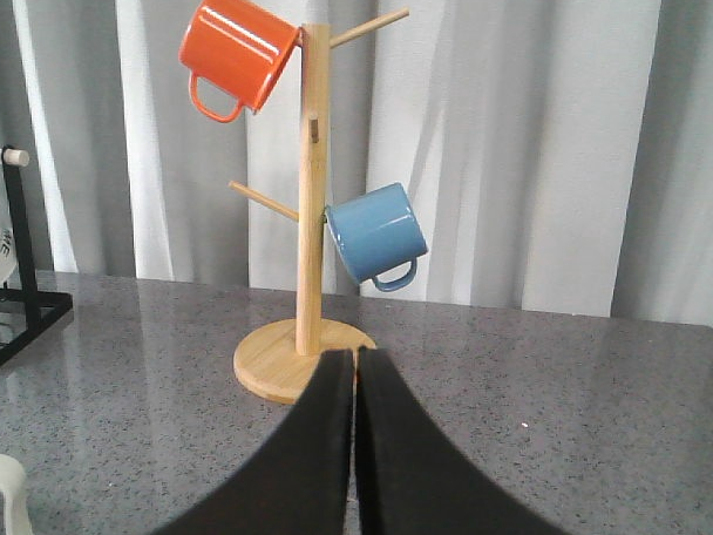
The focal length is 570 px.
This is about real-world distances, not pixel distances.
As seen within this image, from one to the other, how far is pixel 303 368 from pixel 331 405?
1.368 feet

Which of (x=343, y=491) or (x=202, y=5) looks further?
(x=202, y=5)

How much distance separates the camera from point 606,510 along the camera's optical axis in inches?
15.06

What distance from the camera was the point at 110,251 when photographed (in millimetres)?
714

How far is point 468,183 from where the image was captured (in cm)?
61.0

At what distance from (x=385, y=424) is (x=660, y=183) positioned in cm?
61.5

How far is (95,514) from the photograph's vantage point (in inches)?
14.25

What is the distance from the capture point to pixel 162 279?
689 millimetres

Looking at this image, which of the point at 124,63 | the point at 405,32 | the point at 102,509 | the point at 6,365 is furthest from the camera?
the point at 124,63

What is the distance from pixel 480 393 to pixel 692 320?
312 mm

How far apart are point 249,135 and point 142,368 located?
285mm

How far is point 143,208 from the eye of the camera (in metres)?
0.660

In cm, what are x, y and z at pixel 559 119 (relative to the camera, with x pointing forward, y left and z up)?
(57.2, -20.3, 14.8)

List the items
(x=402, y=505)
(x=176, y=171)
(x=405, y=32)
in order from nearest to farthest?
(x=402, y=505), (x=405, y=32), (x=176, y=171)

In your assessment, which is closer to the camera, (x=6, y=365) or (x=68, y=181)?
(x=6, y=365)

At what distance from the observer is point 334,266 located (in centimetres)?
66.6

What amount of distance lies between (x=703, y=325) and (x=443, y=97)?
385mm

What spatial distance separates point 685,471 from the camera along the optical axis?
16.61 inches

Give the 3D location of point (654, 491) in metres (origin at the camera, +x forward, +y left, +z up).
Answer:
(0.402, -0.206, -0.154)

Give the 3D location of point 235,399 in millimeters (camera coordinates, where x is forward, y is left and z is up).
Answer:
(474, 99, -108)

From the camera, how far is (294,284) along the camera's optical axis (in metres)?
0.677

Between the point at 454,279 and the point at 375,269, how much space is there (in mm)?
209

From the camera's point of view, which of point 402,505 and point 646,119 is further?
point 646,119
